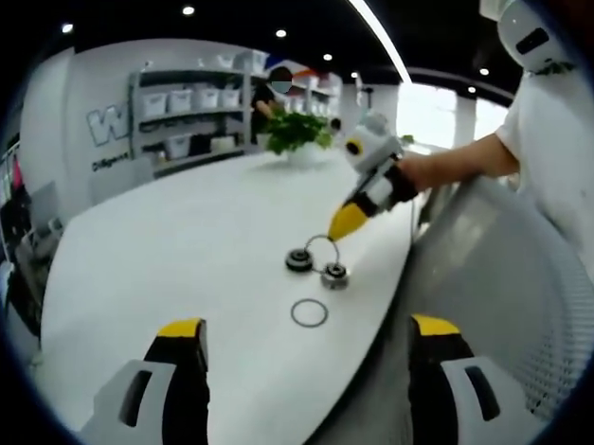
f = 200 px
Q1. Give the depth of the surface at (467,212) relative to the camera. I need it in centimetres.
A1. ~23.7 centimeters

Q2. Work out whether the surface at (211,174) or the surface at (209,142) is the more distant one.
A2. the surface at (209,142)

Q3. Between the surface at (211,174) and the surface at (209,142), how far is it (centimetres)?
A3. ~171.5 centimeters

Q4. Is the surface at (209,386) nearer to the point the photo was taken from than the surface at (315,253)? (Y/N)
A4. Y

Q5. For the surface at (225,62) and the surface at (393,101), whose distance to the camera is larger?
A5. the surface at (393,101)

